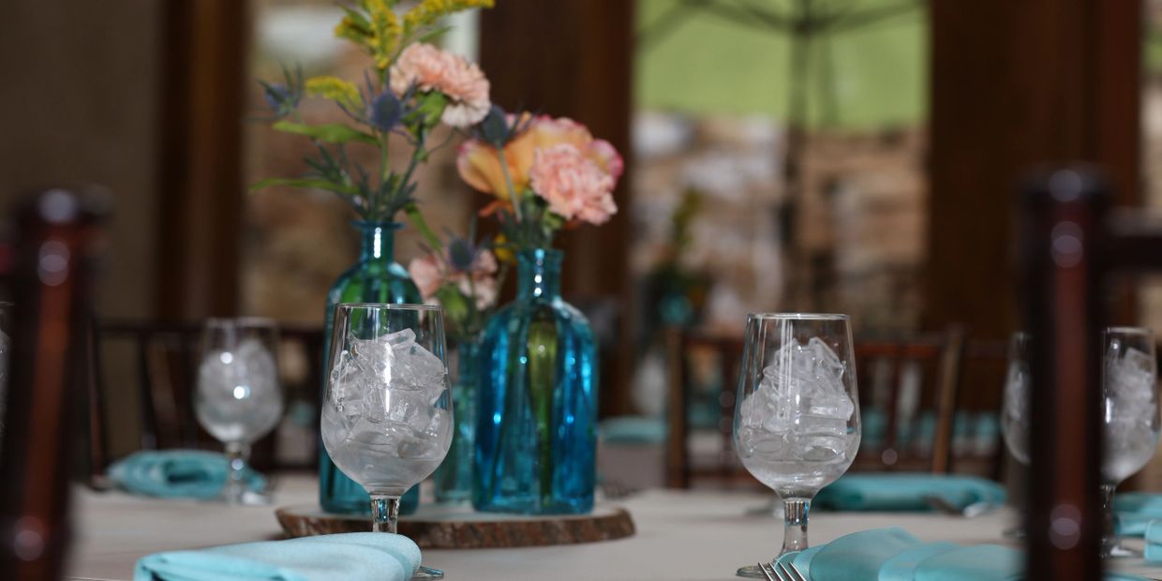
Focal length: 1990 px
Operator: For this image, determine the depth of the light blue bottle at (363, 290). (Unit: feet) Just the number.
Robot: 4.9
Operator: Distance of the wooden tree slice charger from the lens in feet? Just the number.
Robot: 4.7
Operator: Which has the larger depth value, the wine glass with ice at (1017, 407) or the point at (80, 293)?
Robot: wine glass with ice at (1017, 407)
